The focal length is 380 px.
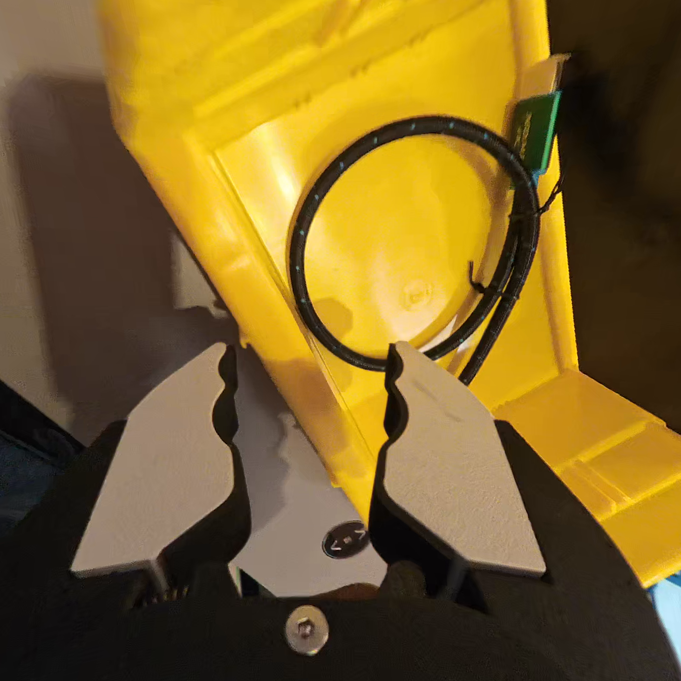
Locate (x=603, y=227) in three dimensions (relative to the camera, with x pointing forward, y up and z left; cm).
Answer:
(18.0, 4.8, -11.5)

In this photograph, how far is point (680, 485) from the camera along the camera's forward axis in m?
0.176

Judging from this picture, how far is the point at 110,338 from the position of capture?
0.153m

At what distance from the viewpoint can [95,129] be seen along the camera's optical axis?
0.130 m

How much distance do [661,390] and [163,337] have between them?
233 millimetres

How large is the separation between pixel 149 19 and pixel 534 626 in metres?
0.110

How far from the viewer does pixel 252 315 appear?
0.401 feet

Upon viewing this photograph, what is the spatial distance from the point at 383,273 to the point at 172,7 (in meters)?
0.128

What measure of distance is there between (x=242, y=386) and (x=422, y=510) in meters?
0.128

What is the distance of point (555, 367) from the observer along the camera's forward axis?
233mm

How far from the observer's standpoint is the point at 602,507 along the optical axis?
0.177 metres

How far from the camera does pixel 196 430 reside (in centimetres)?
8.5

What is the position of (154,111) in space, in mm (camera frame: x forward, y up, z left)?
(89, 53, 44)

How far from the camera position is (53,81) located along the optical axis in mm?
123

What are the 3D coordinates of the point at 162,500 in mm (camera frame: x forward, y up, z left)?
(67, -31, 34)

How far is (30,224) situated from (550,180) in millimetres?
217

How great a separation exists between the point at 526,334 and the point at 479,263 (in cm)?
5.5

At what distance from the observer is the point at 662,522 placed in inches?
6.56
